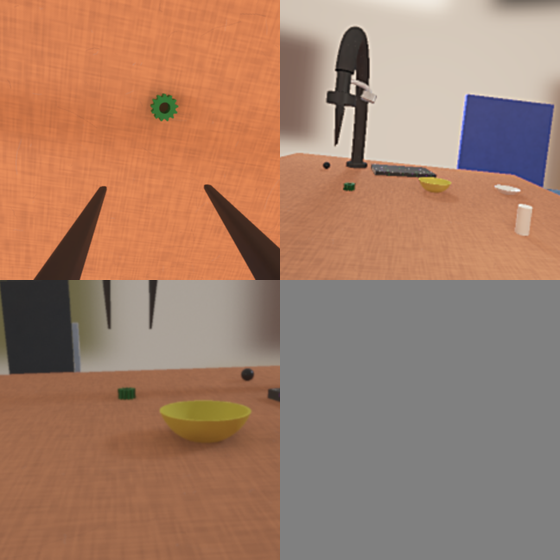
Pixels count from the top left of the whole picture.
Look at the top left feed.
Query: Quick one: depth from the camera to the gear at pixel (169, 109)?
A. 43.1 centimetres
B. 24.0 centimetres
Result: B. 24.0 centimetres
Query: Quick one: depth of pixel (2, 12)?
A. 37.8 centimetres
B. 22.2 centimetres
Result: B. 22.2 centimetres
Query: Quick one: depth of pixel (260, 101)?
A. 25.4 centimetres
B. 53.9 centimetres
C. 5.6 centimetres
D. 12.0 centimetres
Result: A. 25.4 centimetres
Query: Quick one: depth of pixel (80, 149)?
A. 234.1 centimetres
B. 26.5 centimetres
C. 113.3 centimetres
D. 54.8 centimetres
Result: B. 26.5 centimetres
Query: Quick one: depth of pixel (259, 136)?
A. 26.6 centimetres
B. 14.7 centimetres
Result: A. 26.6 centimetres
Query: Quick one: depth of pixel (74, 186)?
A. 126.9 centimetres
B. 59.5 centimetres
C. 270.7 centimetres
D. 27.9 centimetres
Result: D. 27.9 centimetres
